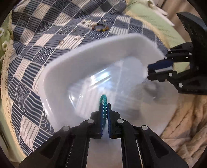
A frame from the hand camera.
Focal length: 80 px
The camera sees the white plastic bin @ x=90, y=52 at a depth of 134mm.
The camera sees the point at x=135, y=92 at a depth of 189mm.
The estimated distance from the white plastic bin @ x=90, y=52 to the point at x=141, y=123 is 197mm.
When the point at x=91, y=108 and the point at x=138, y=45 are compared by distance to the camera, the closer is the point at x=91, y=108.
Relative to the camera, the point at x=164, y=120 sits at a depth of 175mm.
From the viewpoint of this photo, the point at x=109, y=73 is 195mm away.
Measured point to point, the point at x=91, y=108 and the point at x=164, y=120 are 222mm apart.
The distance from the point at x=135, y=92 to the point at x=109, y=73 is 80mm.
